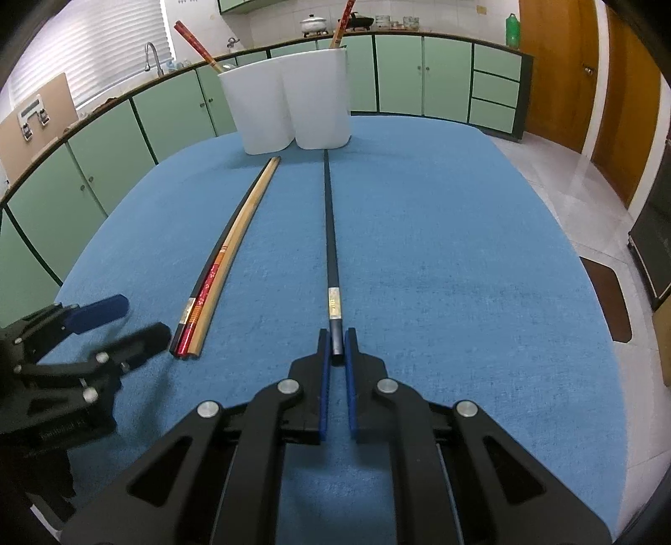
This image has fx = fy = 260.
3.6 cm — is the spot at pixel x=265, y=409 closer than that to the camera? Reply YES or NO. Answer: NO
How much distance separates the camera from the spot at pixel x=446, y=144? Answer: Close to 27 cm.
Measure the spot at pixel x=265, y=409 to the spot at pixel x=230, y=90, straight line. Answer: approx 32 cm
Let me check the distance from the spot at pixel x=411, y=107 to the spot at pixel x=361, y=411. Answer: Roughly 215 cm.
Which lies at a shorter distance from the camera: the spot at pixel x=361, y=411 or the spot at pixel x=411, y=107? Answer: The spot at pixel x=361, y=411, it seems.
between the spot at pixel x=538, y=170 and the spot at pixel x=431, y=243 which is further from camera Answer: It would be the spot at pixel x=538, y=170.
